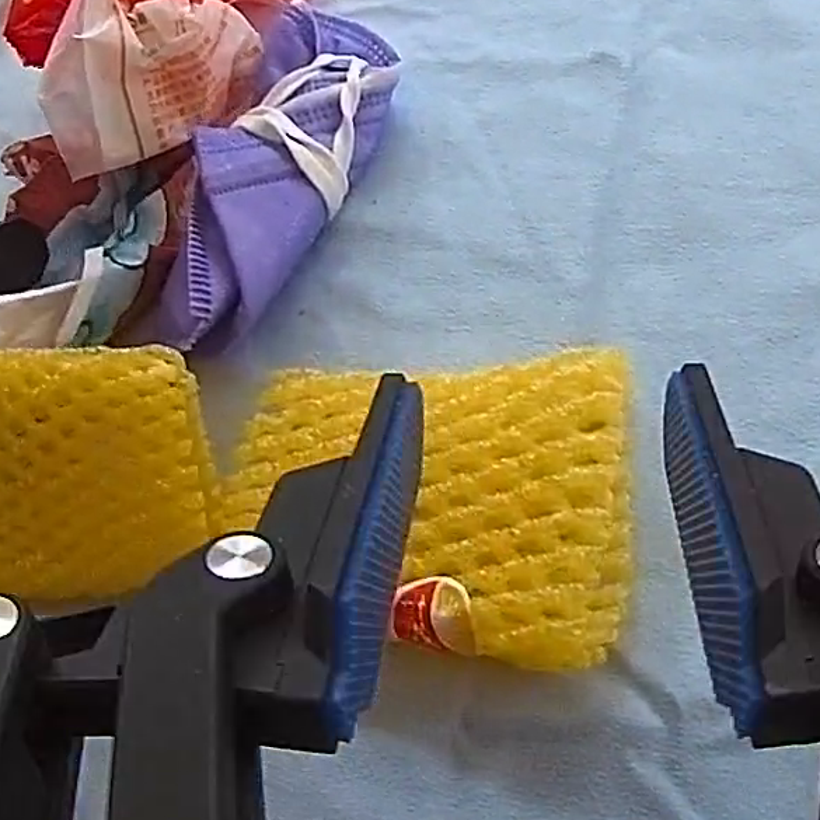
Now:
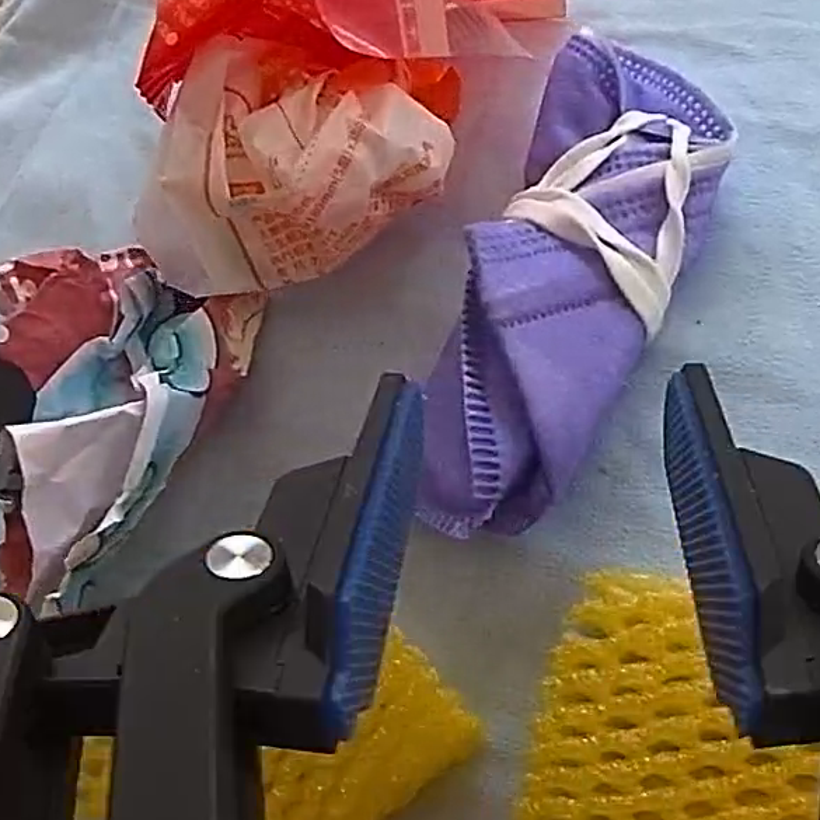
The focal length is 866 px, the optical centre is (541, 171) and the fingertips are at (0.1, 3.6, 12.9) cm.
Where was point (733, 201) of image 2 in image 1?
[405, 115]
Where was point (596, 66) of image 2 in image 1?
[299, 24]
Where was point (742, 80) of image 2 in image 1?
[424, 33]
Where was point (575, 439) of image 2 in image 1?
[264, 273]
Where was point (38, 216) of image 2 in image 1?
out of view
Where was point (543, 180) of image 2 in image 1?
[258, 105]
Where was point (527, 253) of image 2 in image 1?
[236, 147]
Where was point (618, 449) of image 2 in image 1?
[313, 296]
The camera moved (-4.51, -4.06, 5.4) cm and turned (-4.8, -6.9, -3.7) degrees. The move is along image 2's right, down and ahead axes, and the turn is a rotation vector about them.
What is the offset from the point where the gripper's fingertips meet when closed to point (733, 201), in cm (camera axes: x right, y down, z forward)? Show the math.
In image 1: (405, 115)
Lens distortion: small
Without the rotation = (405, 115) rotated by (4.8, 6.9, 3.7) degrees = (516, 37)
Parallax in x = 516 - 733 = -217 px
Pixels from centre = 516 - 541 = -25 px
Depth = (focal length * move right - pixels from centre * move ahead) / parallax = (866 * (-4.51) - (-25) * 5.4) / (-217) = (-3905.66 - (-135)) / (-217) = -3770.66 / (-217) = 17.4 cm
Right of the camera = (x - centre x) * depth / focal length = (733 - 541) * 17.4 / 866 = 3.9 cm
Down from the camera = (y - centre y) * depth / focal length = (201 - 171) * 17.4 / 866 = 0.6 cm
Offset = (right, down, depth) - fingertips = (3.9, 0.6, 17.4) - (0.1, 3.6, 12.9) = (3.8, -3.0, 4.5) cm
Between the fingers? no
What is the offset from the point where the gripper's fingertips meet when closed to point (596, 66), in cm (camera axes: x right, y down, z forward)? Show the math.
In image 1: (299, 24)
Lens distortion: small
Without the rotation = (299, 24) rotated by (4.8, 6.9, 3.7) degrees = (417, -59)
Parallax in x = 417 - 596 = -179 px
Pixels from centre = 417 - 541 = -124 px
Depth = (focal length * move right - pixels from centre * move ahead) / parallax = (866 * (-4.51) - (-124) * 5.4) / (-179) = (-3905.66 - (-669.6)) / (-179) = -3236.06 / (-179) = 18.1 cm
Right of the camera = (x - centre x) * depth / focal length = (596 - 541) * 18.1 / 866 = 1.1 cm
Down from the camera = (y - centre y) * depth / focal length = (66 - 171) * 18.1 / 866 = -2.2 cm
Offset = (right, down, depth) - fingertips = (1.1, -2.2, 18.1) - (0.1, 3.6, 12.9) = (1.0, -5.8, 5.2) cm
Between the fingers? no
